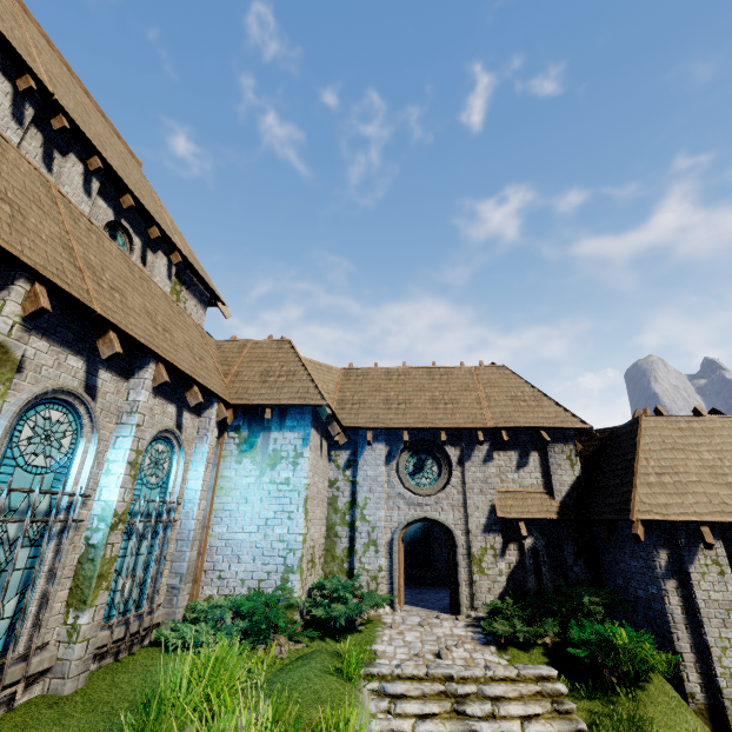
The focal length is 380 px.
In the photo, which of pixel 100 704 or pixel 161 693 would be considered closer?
pixel 161 693

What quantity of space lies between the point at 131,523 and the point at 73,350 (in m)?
3.94

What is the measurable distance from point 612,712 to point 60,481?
38.3 feet

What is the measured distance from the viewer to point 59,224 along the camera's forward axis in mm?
7153

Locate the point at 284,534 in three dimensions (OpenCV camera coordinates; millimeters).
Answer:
(-2269, 4699, 10443)

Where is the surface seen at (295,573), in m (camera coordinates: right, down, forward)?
(-1.87, 5.57, 10.06)

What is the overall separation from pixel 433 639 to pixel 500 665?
1860mm

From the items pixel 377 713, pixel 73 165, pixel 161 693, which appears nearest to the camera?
pixel 161 693

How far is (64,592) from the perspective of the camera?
639cm

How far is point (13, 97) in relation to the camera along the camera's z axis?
846 centimetres

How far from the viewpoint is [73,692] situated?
602 cm

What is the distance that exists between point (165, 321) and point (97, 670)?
748 centimetres

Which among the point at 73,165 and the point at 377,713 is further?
the point at 73,165

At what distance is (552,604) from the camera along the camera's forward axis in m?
10.7

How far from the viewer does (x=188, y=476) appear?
1009cm

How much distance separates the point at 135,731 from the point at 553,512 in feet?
39.4

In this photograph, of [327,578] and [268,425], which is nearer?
[268,425]

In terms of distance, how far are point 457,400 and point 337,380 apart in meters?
5.12

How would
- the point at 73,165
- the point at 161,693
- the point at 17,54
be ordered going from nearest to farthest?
the point at 161,693
the point at 17,54
the point at 73,165

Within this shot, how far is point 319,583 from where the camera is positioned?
10742 millimetres

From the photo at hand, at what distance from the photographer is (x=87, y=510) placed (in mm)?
6893

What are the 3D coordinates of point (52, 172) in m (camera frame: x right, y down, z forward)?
(-7.95, -4.90, 9.58)

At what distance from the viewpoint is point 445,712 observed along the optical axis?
767cm
